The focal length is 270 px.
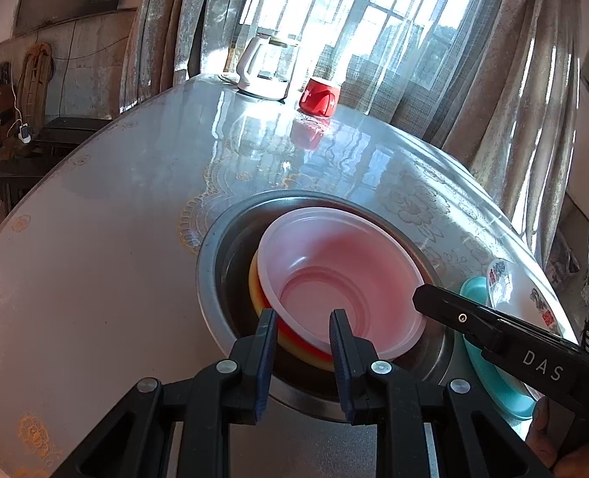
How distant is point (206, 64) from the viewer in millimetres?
825

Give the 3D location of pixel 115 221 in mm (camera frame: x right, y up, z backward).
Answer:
(-164, 17, -201)

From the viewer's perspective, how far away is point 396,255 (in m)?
0.187

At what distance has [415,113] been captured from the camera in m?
1.022

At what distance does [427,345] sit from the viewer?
0.474ft

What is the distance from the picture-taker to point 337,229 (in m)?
0.195

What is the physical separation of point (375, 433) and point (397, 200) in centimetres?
33.8

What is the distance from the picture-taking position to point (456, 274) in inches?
11.84

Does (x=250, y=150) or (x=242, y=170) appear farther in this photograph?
(x=250, y=150)

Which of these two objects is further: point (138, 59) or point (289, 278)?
point (138, 59)

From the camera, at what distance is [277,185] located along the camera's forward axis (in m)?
0.314

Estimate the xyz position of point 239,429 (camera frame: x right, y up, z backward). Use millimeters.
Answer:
(-33, -111, -123)

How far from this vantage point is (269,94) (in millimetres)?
576

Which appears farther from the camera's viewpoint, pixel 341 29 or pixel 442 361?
pixel 341 29

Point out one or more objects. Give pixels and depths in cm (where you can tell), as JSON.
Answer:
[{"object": "large steel basin", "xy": [218, 248], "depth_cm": 15.0}, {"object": "white kettle", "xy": [266, 71]}, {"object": "translucent pink bowl", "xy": [338, 278], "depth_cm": 20.5}, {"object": "red mug", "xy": [319, 96], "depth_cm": 55.0}]

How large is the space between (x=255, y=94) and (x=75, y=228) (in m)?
0.535

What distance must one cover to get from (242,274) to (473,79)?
123.0 centimetres

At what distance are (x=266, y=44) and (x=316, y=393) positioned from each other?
0.650 meters
